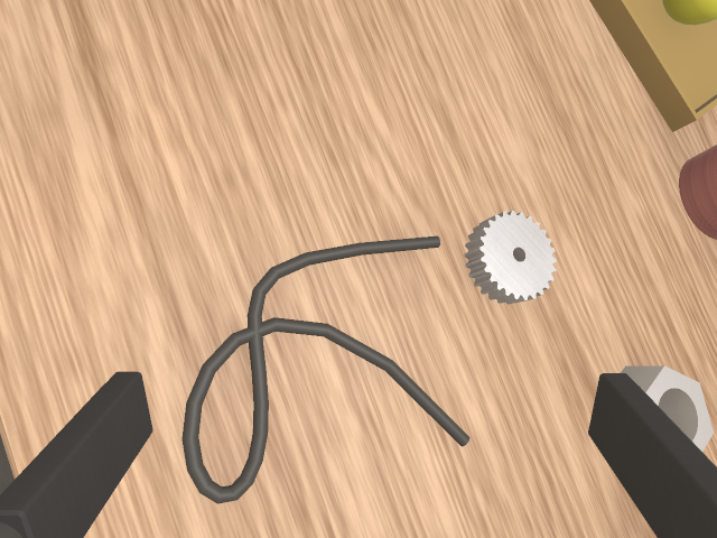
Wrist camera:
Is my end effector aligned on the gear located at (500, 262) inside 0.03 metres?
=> no
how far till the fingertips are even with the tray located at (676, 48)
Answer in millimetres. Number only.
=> 232
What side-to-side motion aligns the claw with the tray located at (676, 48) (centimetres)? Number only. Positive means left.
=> -19.4
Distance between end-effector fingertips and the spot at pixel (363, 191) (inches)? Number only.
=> 4.3
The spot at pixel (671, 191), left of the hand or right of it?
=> right
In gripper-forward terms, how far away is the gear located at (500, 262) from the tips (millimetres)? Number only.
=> 96
